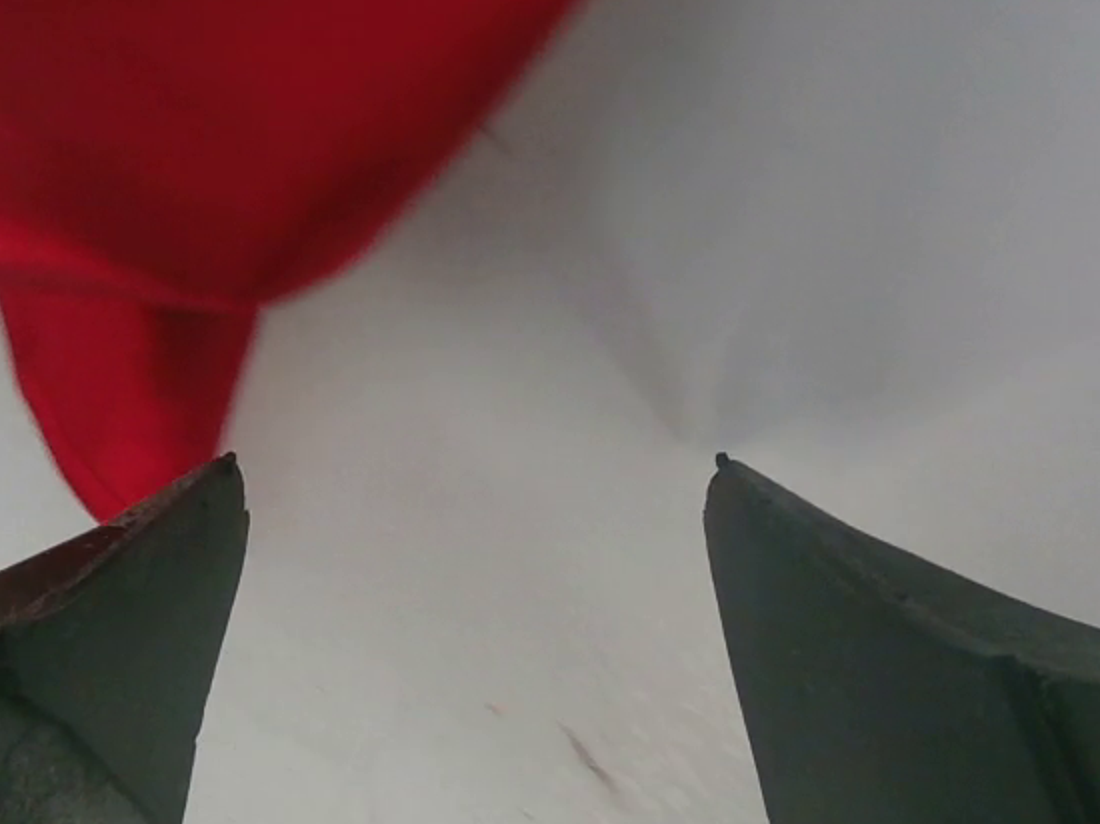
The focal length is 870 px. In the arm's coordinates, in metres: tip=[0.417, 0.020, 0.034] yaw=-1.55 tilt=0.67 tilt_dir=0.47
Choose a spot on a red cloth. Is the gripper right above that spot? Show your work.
Red cloth: pixel (103, 107)
Spot straight below the gripper: (513, 434)
Gap right in the picture ~ -0.057 m
Gap up in the picture ~ 0.061 m
Picture right, in the arm's axes = (cos(yaw), sin(yaw)) = (cos(-1.55), sin(-1.55)) = (0.021, -1.000)
Picture up, in the arm's axes = (-sin(yaw), cos(yaw)) = (1.000, 0.021)
Move = gap right * picture right + gap up * picture up = -0.057 * (0.021, -1.000) + 0.061 * (1.000, 0.021) = (0.060, 0.058) m
Goal = tip + move = (0.417, 0.020) + (0.060, 0.058) = (0.477, 0.078) m
Distance to move = sqrt(0.060**2 + 0.058**2) = 0.083 m
Lined up (within 0.02 m)? 0.083 >= 0.02, so no
